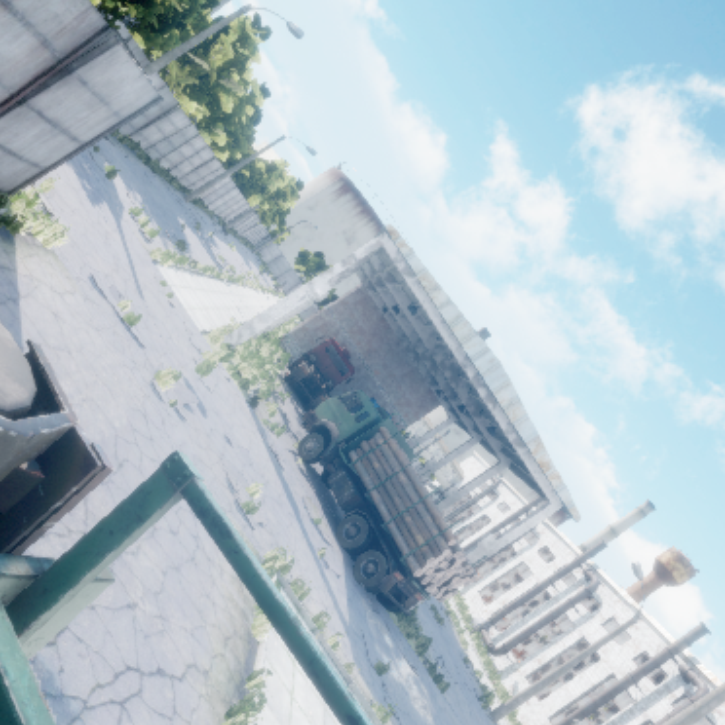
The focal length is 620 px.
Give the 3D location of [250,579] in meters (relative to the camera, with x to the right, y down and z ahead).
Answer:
(-0.41, 0.77, 2.30)

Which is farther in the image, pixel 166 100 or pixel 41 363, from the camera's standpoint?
pixel 166 100

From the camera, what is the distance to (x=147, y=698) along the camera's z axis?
7.41 metres

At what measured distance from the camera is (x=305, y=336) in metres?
45.7

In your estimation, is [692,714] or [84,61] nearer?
[84,61]

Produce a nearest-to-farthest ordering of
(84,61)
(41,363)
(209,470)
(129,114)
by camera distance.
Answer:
(41,363), (84,61), (129,114), (209,470)

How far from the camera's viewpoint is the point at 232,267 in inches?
1843

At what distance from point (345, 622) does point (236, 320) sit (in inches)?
734

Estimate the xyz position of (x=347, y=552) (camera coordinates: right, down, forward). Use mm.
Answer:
(-568, 6732, 23057)

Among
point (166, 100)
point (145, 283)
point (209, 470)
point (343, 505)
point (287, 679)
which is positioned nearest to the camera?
point (287, 679)

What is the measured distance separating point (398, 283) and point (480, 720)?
20053 millimetres

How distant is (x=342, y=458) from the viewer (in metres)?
25.7

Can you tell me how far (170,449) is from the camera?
501 inches

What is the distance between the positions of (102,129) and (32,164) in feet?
5.03

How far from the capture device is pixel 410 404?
4673 centimetres

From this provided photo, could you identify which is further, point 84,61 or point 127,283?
point 127,283

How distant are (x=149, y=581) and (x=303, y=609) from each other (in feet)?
19.8

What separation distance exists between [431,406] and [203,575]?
3697cm

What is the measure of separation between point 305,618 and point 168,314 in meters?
10.1

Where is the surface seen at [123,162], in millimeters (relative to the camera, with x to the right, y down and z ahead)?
(-11592, -9761, 29319)

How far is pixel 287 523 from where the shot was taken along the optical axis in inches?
704

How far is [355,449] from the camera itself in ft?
82.8

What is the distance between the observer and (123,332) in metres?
14.3
